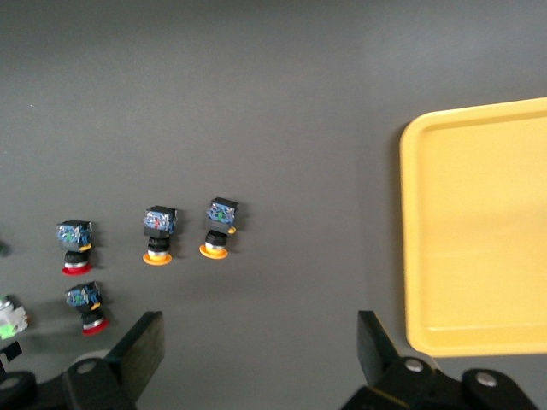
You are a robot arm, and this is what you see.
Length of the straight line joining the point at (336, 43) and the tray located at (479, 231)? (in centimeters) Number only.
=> 30.5
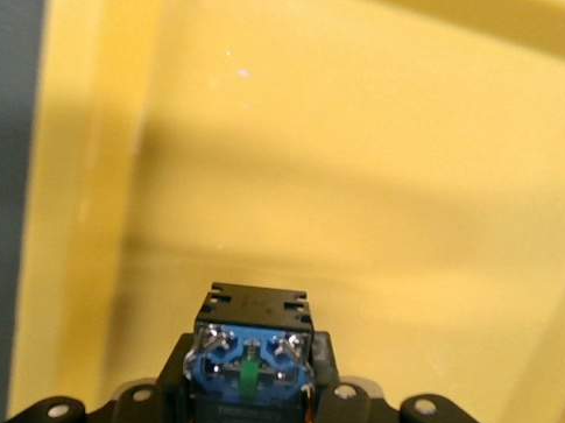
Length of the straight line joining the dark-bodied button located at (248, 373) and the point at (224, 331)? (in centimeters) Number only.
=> 1.3
